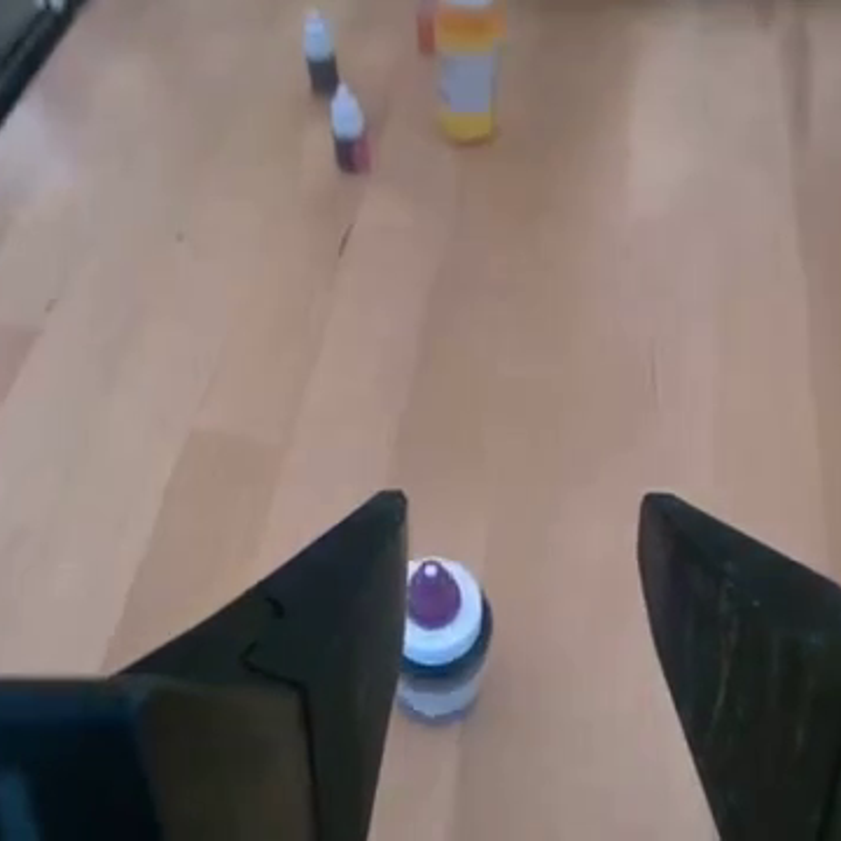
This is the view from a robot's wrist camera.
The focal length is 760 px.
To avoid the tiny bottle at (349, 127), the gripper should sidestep right.
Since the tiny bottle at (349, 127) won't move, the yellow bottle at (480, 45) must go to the left in the image to meet it.
